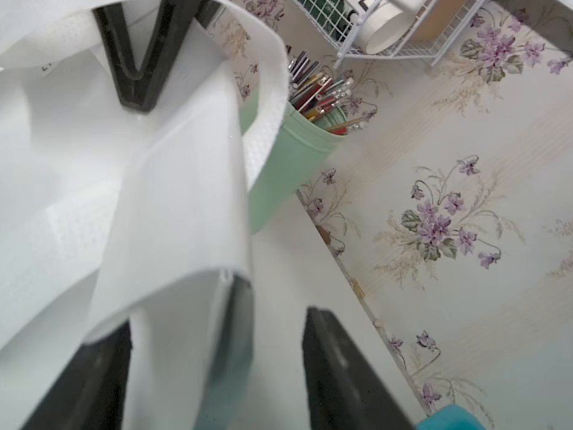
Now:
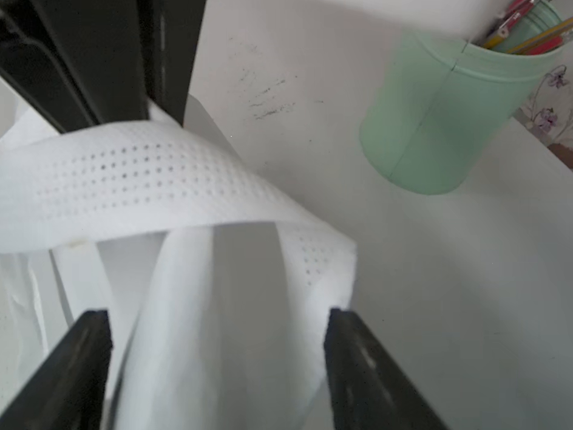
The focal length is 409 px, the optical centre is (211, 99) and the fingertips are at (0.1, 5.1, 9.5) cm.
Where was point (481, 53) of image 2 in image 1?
[302, 121]
